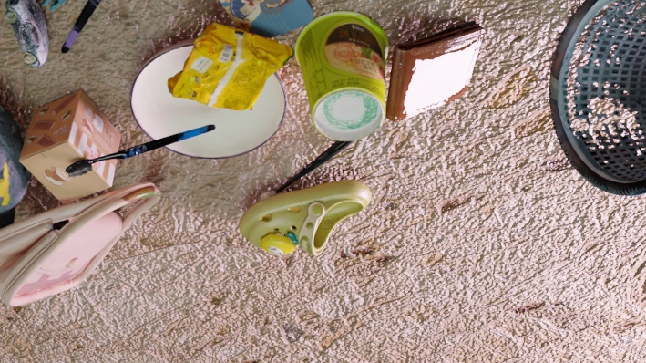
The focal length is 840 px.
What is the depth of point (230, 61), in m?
0.909
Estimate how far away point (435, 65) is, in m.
0.947
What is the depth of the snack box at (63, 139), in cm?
105.6
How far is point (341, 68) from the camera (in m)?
0.897
